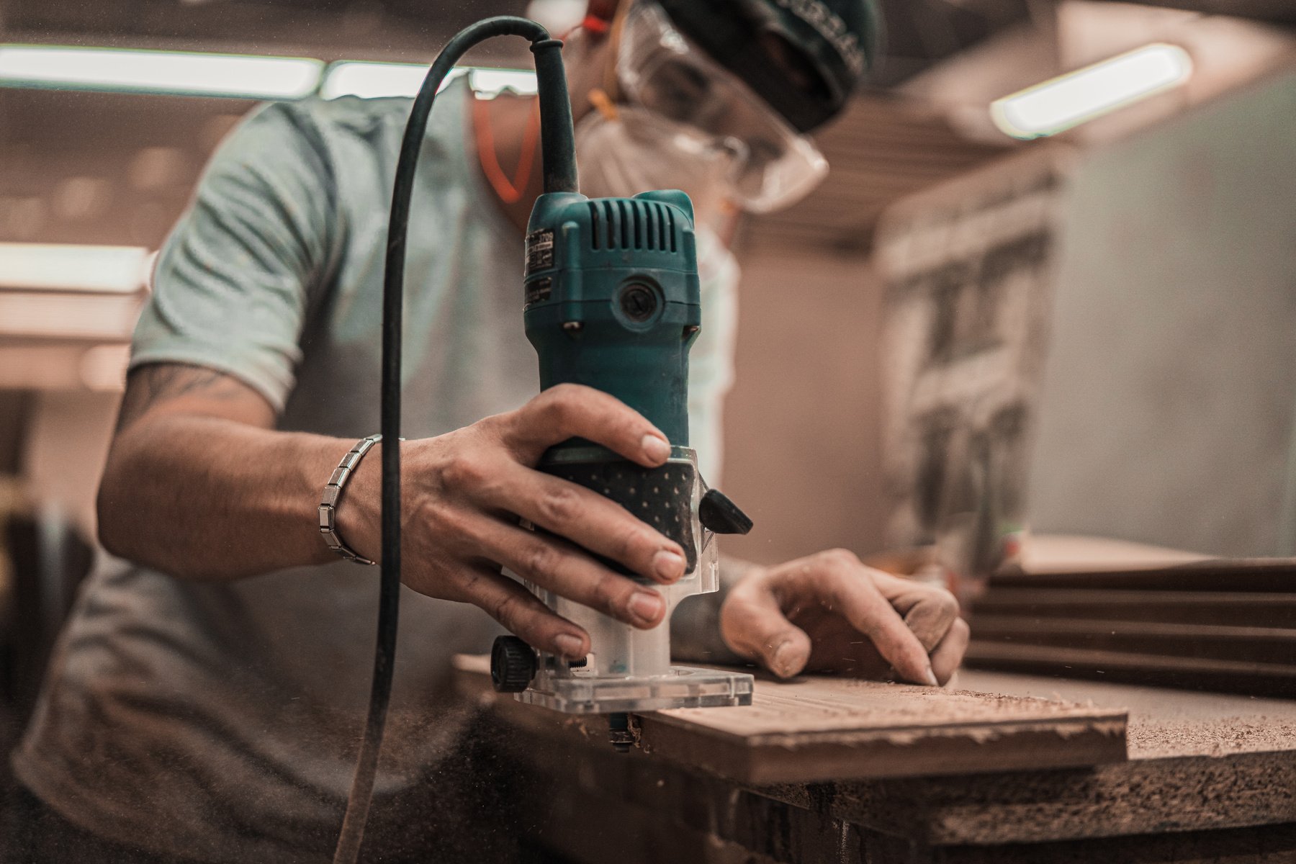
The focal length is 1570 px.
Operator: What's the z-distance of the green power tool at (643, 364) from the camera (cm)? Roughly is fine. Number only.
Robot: 64
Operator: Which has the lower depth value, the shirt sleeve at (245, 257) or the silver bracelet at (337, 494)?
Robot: silver bracelet
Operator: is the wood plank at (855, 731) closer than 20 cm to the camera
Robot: No
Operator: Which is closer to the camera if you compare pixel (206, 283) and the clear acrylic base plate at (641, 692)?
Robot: clear acrylic base plate at (641, 692)
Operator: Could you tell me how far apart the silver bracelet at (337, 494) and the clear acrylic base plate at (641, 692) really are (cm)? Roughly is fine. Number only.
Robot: 16
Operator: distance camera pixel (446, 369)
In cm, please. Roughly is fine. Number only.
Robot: 87
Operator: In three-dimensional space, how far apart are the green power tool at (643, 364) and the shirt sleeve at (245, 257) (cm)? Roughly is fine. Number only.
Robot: 25
